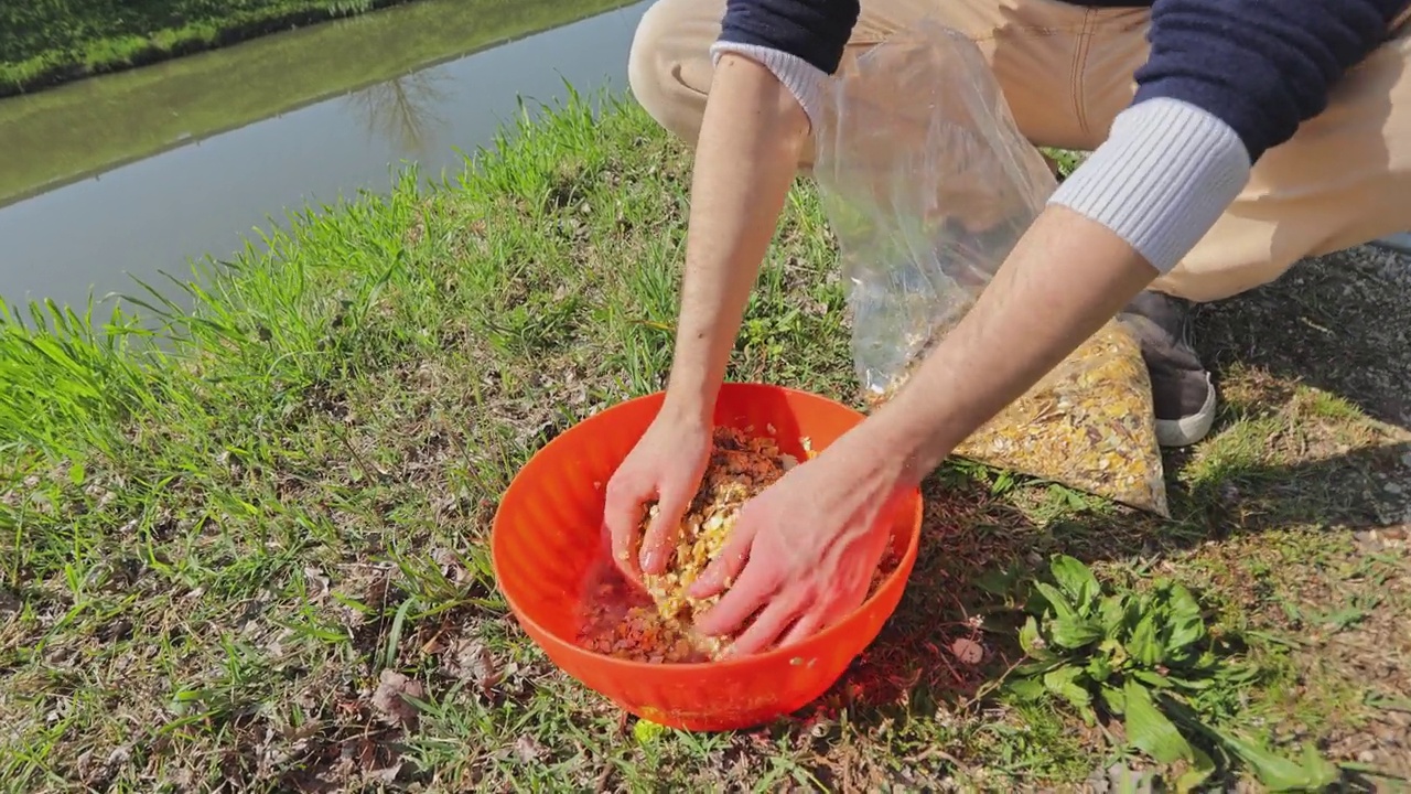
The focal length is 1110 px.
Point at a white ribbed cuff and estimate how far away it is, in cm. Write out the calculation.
Location: (1160, 179)
Edge pixels: (1048, 202), (1242, 141)
Apparent size = √((1242 - 1048)² + (202 - 141)²) = 203 px
Physical size ≈ 11.2 cm
Distance from the camera = focal length × physical size / apparent size = 1110 × 11.2 / 203 = 61.2 cm
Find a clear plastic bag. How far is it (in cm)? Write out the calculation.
Location: (948, 245)
Edge pixels: (851, 54), (1139, 507)
Apparent size = √((1139 - 851)² + (507 - 54)²) = 537 px
Physical size ≈ 47.4 cm
Distance from the camera = focal length × physical size / apparent size = 1110 × 47.4 / 537 = 98.0 cm
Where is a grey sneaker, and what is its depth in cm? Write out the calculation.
Location: (1173, 369)
Edge pixels: (1150, 292), (1194, 442)
Apparent size = √((1194 - 1150)² + (442 - 292)²) = 156 px
Physical size ≈ 13.0 cm
Distance from the camera = focal length × physical size / apparent size = 1110 × 13.0 / 156 = 92.5 cm
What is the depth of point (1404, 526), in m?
0.819
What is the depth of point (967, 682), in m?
0.751
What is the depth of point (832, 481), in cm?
66.0
